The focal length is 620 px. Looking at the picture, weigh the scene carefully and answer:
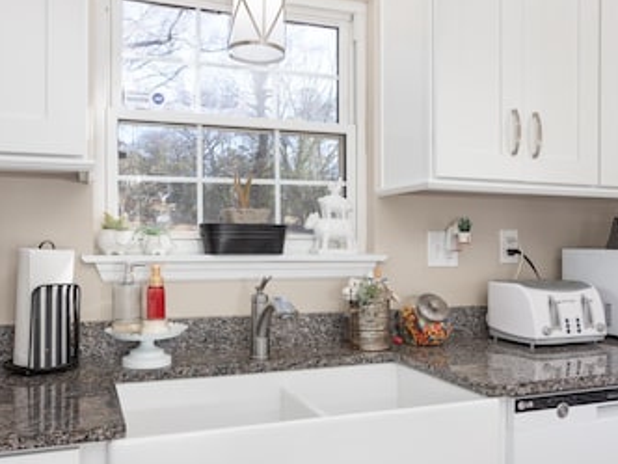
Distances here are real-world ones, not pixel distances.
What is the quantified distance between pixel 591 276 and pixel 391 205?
781 mm

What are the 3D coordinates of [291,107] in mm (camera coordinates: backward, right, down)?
(-2197, -62, -435)

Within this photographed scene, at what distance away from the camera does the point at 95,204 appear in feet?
6.19

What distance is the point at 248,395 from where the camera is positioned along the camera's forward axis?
171 cm

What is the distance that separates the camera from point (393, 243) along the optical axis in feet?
7.18

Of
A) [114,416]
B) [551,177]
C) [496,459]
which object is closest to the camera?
[114,416]

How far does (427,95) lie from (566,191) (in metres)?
0.60

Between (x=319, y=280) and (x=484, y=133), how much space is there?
0.71m

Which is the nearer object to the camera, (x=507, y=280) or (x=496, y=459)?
(x=496, y=459)

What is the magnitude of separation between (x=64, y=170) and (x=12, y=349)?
0.54 metres

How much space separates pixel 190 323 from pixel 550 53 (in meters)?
1.45

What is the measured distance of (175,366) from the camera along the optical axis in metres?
1.68

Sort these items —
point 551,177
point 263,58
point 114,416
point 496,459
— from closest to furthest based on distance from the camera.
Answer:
1. point 114,416
2. point 496,459
3. point 263,58
4. point 551,177

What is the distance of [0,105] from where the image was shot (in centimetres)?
145

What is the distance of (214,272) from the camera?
6.41 feet

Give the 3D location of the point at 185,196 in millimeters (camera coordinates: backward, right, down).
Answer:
(-2036, -408, -113)

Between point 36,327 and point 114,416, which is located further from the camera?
point 36,327

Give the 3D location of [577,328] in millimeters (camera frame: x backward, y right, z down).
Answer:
(-2007, 885, 321)

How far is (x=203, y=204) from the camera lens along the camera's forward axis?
2052 mm

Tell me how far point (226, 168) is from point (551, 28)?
3.82 feet

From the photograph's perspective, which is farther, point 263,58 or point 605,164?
point 605,164

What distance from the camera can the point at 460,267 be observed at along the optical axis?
2.28m

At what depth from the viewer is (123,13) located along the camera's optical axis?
200 cm
